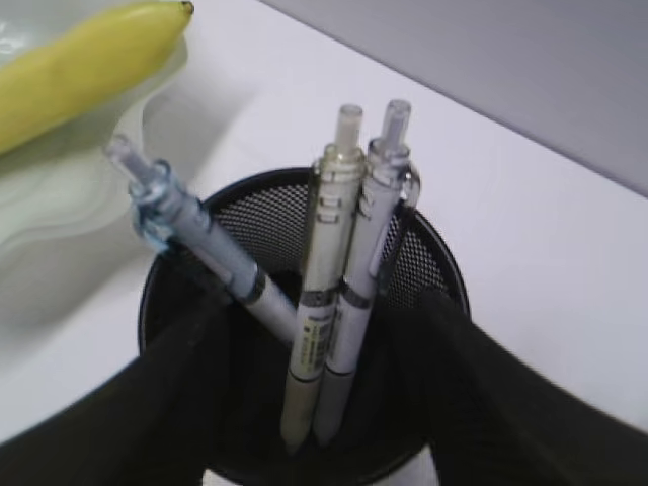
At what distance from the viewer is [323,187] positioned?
0.12 metres

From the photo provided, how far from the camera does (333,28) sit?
28.0 centimetres

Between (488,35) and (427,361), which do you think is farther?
(488,35)

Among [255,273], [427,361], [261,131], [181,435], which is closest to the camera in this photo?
[181,435]

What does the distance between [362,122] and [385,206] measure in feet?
0.49

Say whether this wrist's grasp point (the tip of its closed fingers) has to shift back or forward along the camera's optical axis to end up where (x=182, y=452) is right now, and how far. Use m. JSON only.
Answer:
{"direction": "back", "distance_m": 0.037}

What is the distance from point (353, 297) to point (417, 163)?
0.13 metres

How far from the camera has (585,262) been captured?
0.780 feet

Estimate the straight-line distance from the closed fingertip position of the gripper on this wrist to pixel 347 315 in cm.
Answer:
2.4

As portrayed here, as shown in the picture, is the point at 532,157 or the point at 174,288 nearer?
the point at 174,288

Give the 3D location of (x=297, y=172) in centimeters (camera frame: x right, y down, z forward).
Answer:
(-0.8, -1.5, 14.4)

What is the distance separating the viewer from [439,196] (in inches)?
9.63

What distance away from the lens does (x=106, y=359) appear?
202 millimetres

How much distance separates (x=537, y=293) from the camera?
0.757ft

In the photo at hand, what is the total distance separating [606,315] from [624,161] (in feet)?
0.25

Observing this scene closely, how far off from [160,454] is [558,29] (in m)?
0.22

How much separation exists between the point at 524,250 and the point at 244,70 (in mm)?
173

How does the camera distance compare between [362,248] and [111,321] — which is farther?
[111,321]

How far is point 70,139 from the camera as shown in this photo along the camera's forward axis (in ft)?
0.80

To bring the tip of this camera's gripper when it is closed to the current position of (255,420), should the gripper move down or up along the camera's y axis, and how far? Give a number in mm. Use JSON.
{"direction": "down", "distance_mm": 48}

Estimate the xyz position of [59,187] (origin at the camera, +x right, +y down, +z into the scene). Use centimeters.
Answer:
(-12.5, -1.7, 23.4)

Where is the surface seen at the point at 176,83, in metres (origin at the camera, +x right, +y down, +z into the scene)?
(-0.079, -0.075, 0.266)

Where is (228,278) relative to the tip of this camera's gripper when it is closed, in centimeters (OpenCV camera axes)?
(-2.3, -1.2, 0.1)

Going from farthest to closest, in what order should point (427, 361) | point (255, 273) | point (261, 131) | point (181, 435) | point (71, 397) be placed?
point (261, 131)
point (71, 397)
point (255, 273)
point (427, 361)
point (181, 435)

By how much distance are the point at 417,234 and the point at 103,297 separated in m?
0.14

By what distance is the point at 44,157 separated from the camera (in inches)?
9.41

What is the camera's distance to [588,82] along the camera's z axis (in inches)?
8.77
